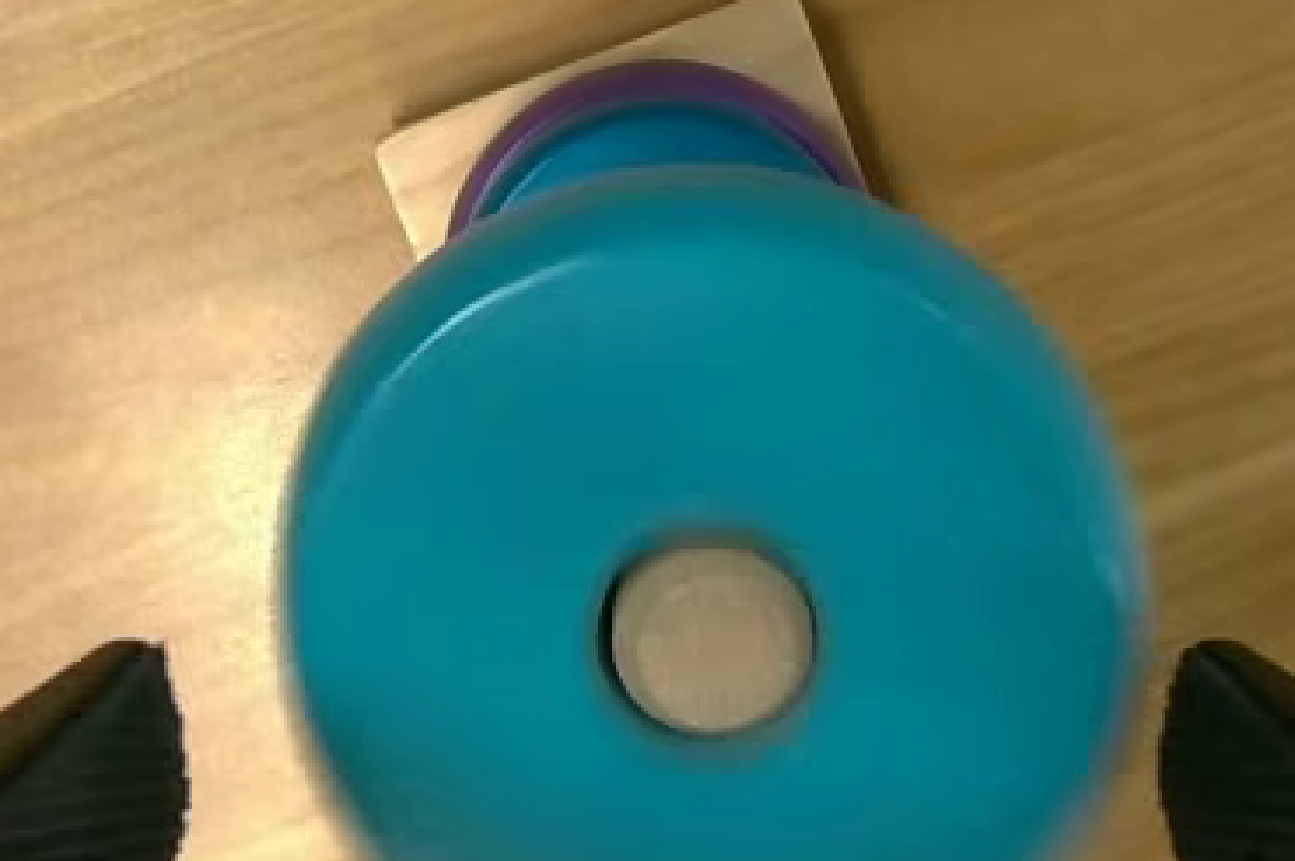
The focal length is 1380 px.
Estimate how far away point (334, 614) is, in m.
0.102
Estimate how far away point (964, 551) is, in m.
0.101
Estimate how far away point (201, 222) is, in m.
0.274
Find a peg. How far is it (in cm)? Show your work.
Pixel: (708, 638)
Endpoints: (614, 637), (810, 637)
Span in the image = 810 - 614 = 196 px
True span ≈ 1.4 cm
Distance from the camera = focal length × true span / span in the image = 1380 × 1.4 / 196 = 9.9 cm
